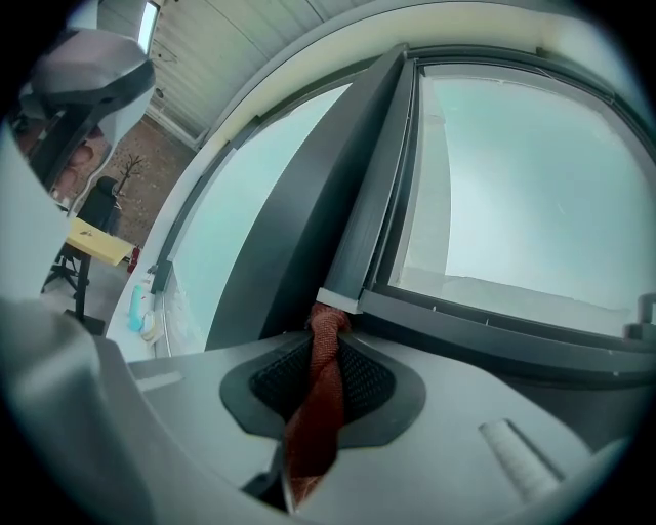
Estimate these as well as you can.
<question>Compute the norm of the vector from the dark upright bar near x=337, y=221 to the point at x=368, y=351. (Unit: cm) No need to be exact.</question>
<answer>around 10cm</answer>
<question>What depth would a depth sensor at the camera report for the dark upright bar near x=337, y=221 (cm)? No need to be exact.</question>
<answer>around 13cm</answer>
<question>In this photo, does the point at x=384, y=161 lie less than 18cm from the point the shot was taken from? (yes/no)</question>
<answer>yes</answer>
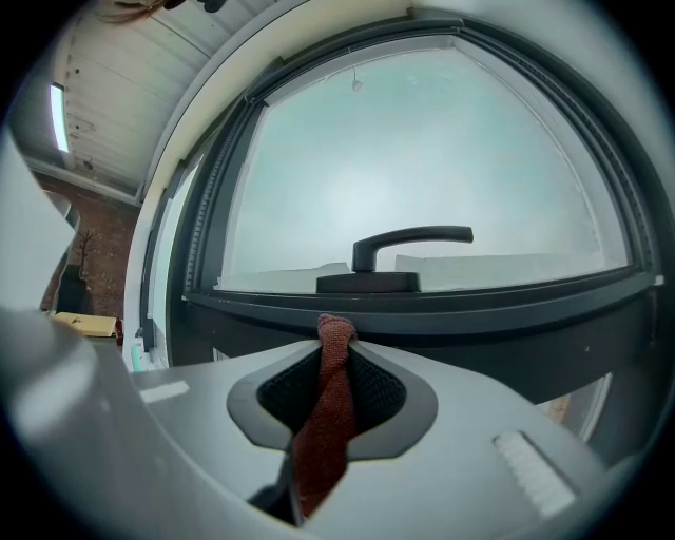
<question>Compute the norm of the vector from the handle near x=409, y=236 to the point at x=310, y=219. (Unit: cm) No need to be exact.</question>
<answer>around 17cm</answer>
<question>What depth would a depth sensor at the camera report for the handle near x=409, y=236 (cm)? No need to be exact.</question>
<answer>around 15cm</answer>
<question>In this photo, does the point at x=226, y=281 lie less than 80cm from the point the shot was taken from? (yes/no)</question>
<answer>yes</answer>
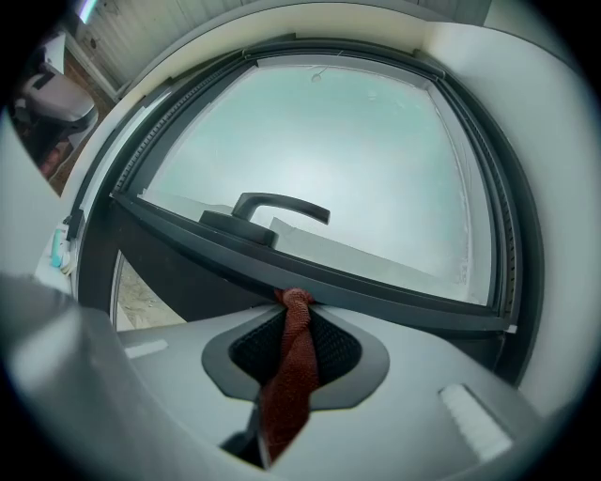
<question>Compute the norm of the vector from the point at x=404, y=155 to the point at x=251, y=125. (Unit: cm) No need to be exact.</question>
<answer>around 34cm</answer>
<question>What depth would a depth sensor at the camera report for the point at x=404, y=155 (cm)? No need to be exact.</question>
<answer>around 22cm</answer>
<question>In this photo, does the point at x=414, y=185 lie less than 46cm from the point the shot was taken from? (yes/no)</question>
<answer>yes</answer>
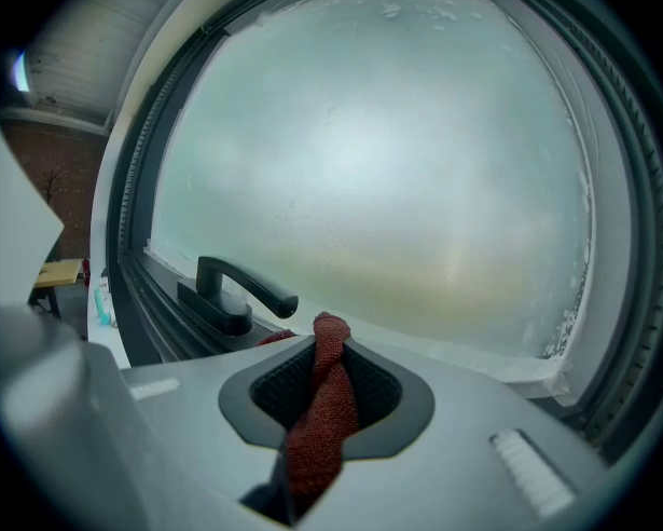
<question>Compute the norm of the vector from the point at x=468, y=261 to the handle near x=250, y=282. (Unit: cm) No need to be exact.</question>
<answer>around 15cm</answer>
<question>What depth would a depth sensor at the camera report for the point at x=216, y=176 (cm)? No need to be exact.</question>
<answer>around 17cm</answer>
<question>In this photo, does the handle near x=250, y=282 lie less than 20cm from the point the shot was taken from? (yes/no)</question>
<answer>yes</answer>
